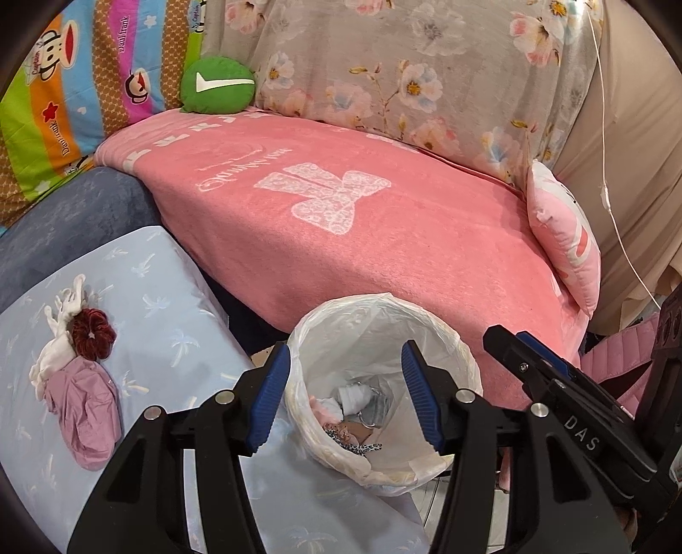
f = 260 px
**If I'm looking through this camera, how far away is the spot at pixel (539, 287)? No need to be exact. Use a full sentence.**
The depth of the spot at pixel (539, 287) is 43 cm.

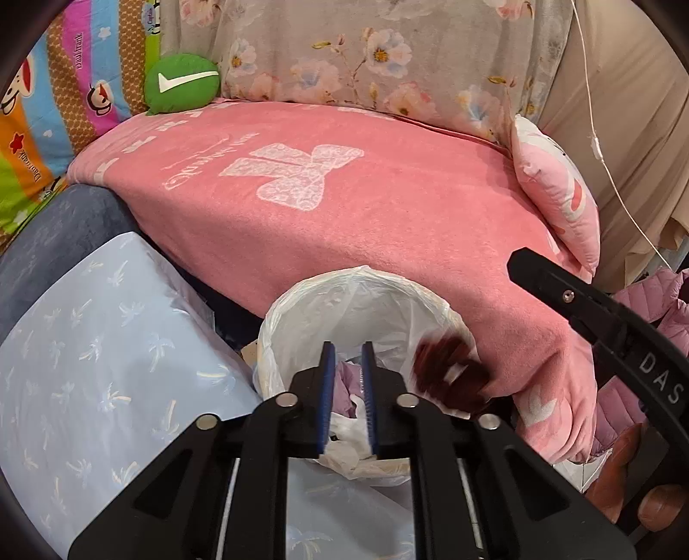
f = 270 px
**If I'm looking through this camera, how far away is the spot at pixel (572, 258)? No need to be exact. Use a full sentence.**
The depth of the spot at pixel (572, 258) is 55 cm.

